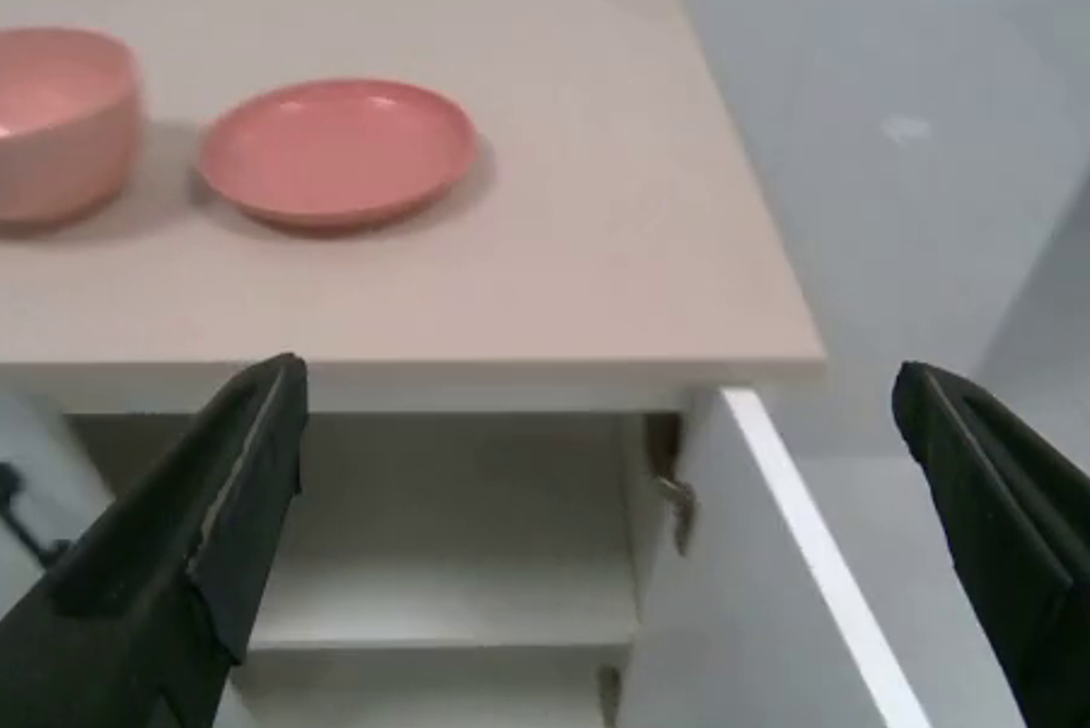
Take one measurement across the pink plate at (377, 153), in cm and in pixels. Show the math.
Real span: about 17.4 cm
Endpoints: (201, 153), (474, 153)
Span in the image = 474 - 201 = 273 px
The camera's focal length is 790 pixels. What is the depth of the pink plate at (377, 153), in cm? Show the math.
Distance = focal length * real span / span in the image = 790 * 17.4 / 273 = 50.4 cm
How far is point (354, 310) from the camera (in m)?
0.434
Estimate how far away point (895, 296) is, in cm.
119.4
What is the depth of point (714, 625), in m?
0.509
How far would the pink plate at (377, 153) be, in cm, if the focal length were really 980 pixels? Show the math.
Distance = focal length * real span / span in the image = 980 * 17.4 / 273 = 62.5 cm
